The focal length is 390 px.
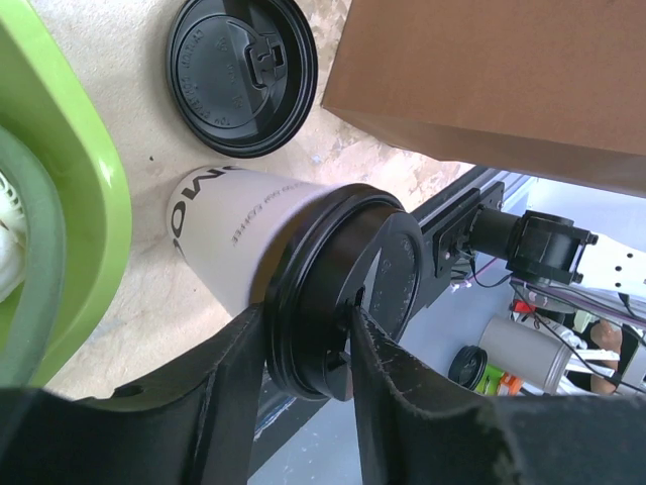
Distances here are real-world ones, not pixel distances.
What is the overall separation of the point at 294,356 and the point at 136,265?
13.3 centimetres

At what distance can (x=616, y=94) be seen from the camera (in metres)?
0.178

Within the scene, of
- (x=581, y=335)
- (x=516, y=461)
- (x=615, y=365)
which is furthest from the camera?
(x=581, y=335)

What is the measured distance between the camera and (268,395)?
34.6 cm

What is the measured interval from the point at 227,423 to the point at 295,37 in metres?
0.217

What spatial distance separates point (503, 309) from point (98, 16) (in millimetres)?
917

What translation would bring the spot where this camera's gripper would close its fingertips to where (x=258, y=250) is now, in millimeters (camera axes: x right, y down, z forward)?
(-19, -23, 3)

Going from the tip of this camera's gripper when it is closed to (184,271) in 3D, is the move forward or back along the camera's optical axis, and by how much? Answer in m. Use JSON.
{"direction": "forward", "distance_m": 0.099}

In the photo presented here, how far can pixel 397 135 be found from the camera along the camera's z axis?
29.6cm

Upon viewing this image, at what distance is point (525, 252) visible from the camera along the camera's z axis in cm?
48.2

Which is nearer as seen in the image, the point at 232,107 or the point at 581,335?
the point at 232,107

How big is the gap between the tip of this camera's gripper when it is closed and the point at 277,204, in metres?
0.045

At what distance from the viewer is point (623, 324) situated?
2.510 feet

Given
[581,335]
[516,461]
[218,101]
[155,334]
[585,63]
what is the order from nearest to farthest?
[516,461]
[585,63]
[218,101]
[155,334]
[581,335]

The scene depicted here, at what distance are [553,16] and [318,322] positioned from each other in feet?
0.638

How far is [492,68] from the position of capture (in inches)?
8.40

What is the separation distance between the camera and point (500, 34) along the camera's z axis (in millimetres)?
212

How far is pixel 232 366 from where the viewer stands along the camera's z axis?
9.0 cm

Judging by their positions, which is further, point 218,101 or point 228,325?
point 218,101

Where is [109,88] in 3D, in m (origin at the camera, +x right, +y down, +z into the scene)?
(-0.104, -0.074, 0.184)

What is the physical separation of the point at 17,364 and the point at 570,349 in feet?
2.822

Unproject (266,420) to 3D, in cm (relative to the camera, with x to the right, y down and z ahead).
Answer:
(-5.6, 15.7, 35.2)

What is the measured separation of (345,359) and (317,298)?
1.07 inches

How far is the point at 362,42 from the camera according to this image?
0.269m

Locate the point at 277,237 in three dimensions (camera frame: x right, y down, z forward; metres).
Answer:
(-0.020, -0.003, 0.149)

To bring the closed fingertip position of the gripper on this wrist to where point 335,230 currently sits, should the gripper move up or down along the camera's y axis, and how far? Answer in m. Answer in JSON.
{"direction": "up", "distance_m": 0.030}

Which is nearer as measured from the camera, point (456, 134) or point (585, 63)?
point (585, 63)
